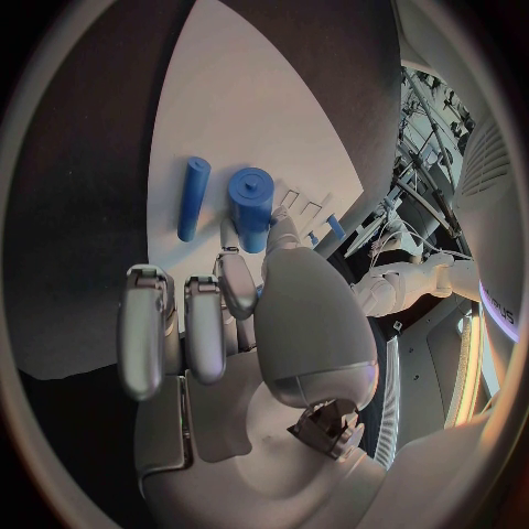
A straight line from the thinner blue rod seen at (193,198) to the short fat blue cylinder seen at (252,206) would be 3.8 centimeters long.
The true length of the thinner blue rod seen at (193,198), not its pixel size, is 4.8 centimeters.
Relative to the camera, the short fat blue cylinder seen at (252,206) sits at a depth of 9.3 centimeters.
